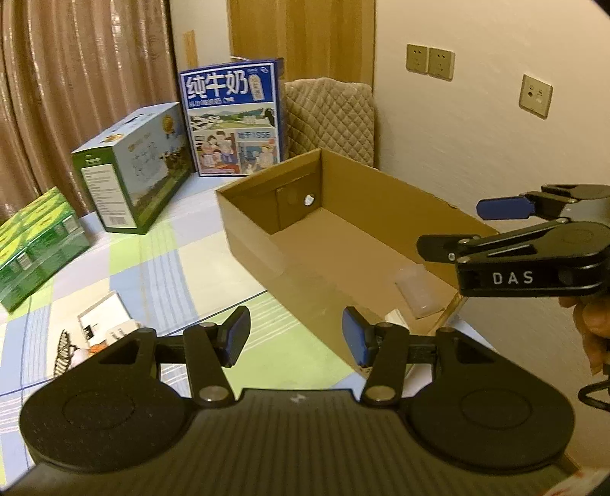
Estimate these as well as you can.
**Question:** Is pixel <199, 105> farther from the camera than pixel <488, 322>, or is it the other way around?
**Answer:** pixel <488, 322>

**Question:** Report the depth difference of pixel <163, 36> with respect to pixel <185, 119>. In centimetres, please. Leave out the unit.
**Answer:** 39.9

**Question:** Tell me the distance from the viewpoint to pixel <156, 235>. In centimetres, please. Leave out the unit.
**Answer:** 52.7

**Question:** distance from pixel <353, 124> to pixel <156, 235>? In centimetres, please. Leave out the unit.
**Answer:** 65.9

**Question:** How much distance separates the camera from pixel <353, 124>? In centimetres, please. Leave out the unit.
**Answer:** 83.2

**Question:** Give the depth of pixel <63, 338> relative to the camera. In centimetres, please. Leave out the unit.
**Answer:** 32.7

